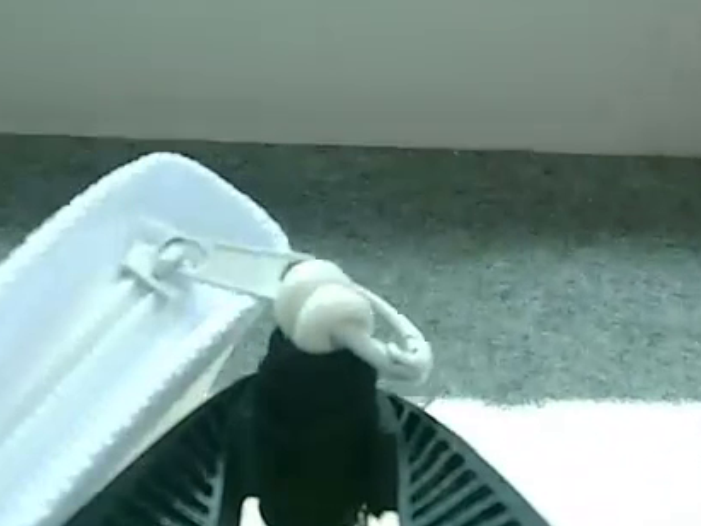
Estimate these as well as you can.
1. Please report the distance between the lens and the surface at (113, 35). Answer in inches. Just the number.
17.6
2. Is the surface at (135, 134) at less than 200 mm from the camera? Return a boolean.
False
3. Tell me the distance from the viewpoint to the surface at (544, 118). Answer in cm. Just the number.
49.1
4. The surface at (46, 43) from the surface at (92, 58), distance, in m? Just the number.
0.026
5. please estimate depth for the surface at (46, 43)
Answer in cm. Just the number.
44.8
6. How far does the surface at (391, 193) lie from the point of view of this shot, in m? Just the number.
0.466
